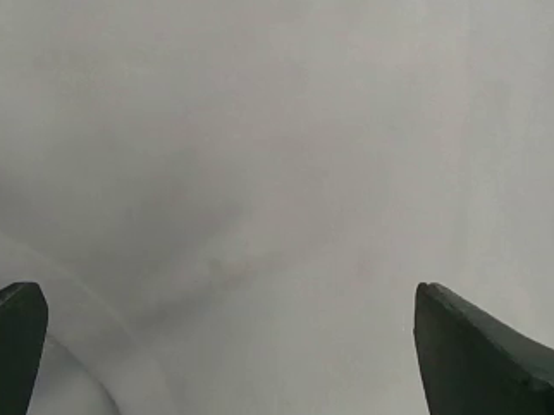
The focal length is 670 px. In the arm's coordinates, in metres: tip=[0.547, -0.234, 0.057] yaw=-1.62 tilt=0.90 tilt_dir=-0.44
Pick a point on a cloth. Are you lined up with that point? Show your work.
Cloth: pixel (274, 45)
Spot straight below the gripper: (168, 270)
Gap right in the image: about 0.032 m
Gap up in the image: about 0.064 m
Image right, in the arm's axes = (cos(yaw), sin(yaw)) = (cos(-1.62), sin(-1.62)) = (-0.049, -0.999)
Image up, in the arm's axes = (-sin(yaw), cos(yaw)) = (0.999, -0.049)
Move = gap right * image right + gap up * image up = 0.032 * (-0.049, -0.999) + 0.064 * (0.999, -0.049) = (0.062, -0.035) m
Goal = tip + move = (0.547, -0.234) + (0.062, -0.035) = (0.609, -0.269) m
Distance to move = sqrt(0.062^2 + (-0.035)^2) = 0.071 m
Lined up (within 0.02 m)? 0.071 >= 0.02, so no
